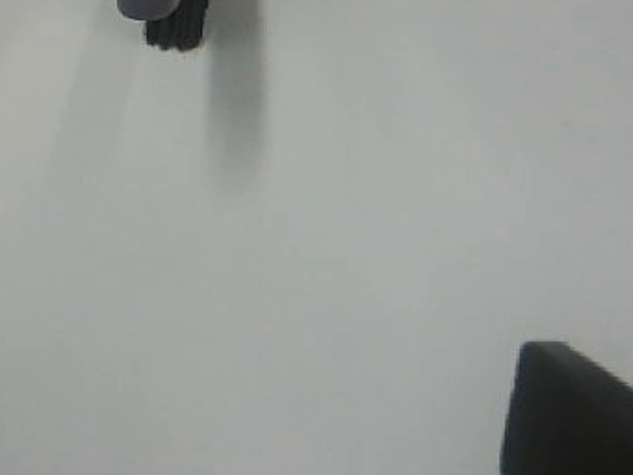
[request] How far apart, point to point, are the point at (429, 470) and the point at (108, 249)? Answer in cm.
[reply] roughly 17.9 cm
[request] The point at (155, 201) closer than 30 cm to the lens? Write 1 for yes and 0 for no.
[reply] 0
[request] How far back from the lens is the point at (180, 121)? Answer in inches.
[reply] 20.1 in or so.
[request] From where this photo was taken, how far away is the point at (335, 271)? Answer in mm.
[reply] It's 452 mm away.
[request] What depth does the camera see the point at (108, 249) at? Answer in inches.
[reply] Depth: 17.7 in.
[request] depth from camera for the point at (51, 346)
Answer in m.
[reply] 0.412 m.
